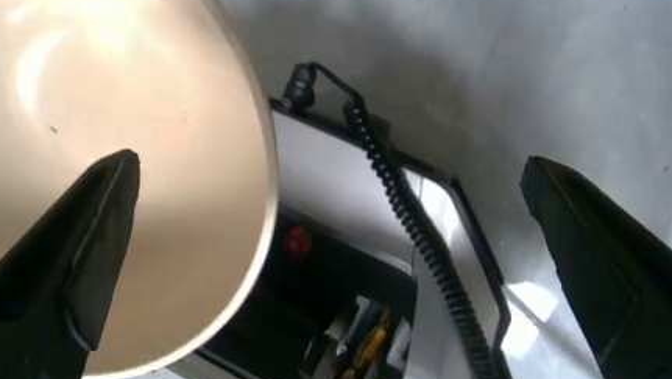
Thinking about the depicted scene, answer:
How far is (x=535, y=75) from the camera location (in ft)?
2.192

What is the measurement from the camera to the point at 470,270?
0.498 m

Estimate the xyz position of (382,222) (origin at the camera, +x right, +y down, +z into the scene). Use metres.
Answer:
(0.045, 0.032, 0.510)

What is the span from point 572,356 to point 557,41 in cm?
44.1

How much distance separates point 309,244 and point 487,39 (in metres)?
0.354

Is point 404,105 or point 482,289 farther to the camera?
point 404,105

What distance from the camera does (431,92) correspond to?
70.3 cm

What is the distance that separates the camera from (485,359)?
1.680ft

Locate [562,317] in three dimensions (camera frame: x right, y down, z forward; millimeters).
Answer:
(318, 181, 750)

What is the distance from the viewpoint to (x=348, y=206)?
0.523 metres

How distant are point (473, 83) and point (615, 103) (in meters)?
0.171

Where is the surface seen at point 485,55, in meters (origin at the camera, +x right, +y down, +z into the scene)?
(0.192, -0.174, 0.675)

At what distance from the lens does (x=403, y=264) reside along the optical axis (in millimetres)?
518

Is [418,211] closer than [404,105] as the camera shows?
Yes

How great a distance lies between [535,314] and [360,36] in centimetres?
46.7

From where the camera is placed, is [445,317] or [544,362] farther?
[544,362]

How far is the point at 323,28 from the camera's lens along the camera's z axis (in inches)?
27.94

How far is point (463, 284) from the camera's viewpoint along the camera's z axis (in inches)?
19.70

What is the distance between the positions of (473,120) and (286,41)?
0.282 meters

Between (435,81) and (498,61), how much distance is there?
0.081 metres

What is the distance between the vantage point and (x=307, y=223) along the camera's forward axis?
55.2cm
